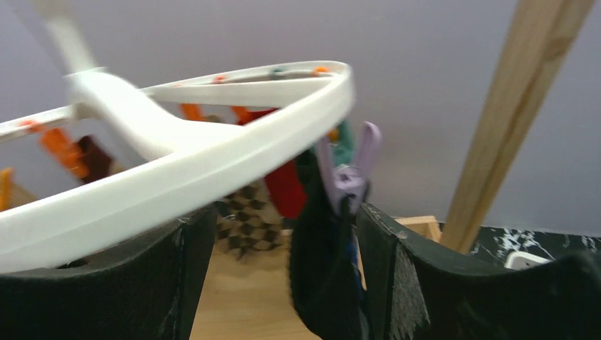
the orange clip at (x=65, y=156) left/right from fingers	left: 21 centimetres
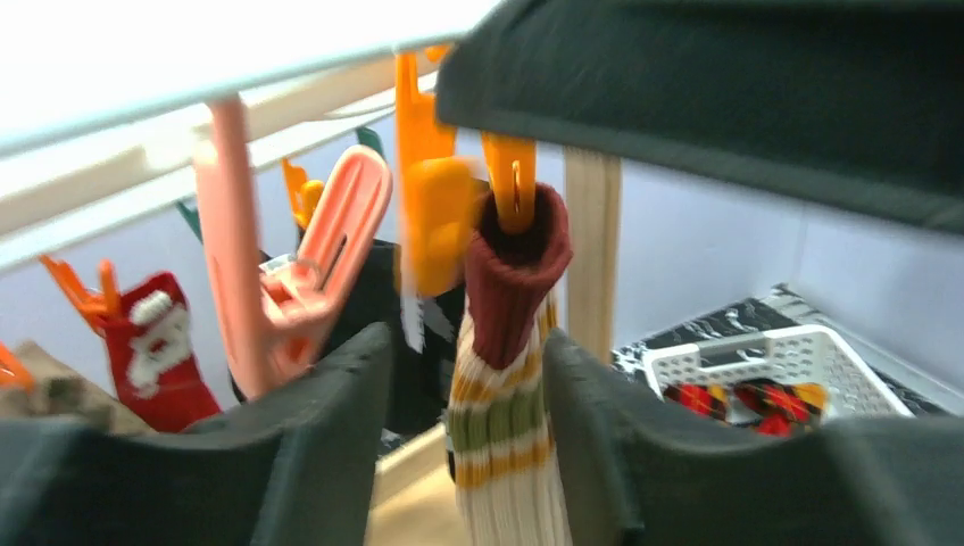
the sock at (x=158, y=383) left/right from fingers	left: 22 centimetres
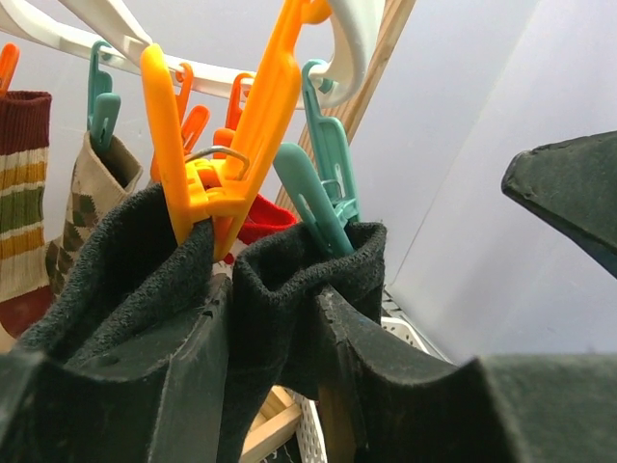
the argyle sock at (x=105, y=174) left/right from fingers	left: 11 centimetres
